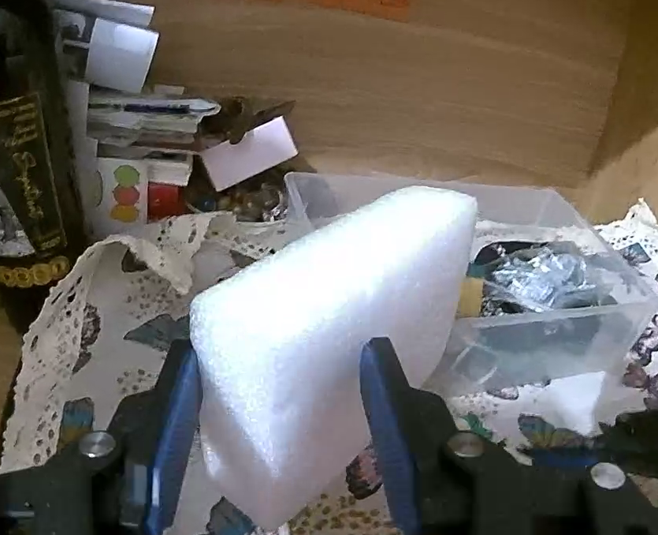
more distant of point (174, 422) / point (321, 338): Point (321, 338)
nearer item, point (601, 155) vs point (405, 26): Point (405, 26)
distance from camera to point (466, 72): 465 millimetres
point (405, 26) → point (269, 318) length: 398 millimetres
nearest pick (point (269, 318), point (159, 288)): Point (269, 318)
